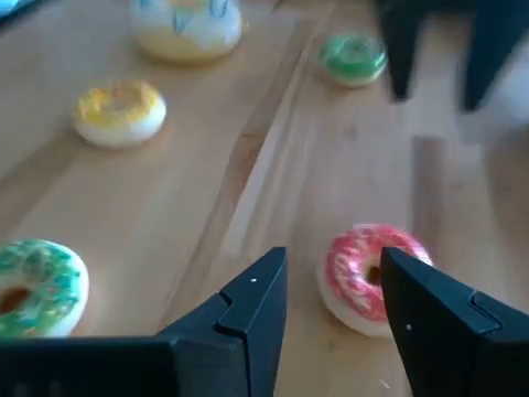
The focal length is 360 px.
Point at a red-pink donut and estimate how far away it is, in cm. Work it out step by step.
Pixel: (349, 269)
Edge pixels: (344, 321), (395, 228)
Size in pixels = sqrt((395 - 344)^2 + (321 - 228)^2) = 106 px
Actual size ≈ 4.5 cm
Distance = focal length * actual size / size in pixels = 360 * 4.5 / 106 = 15.3 cm
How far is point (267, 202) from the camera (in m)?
0.180
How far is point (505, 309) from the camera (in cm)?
6.7
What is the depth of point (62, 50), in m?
0.259
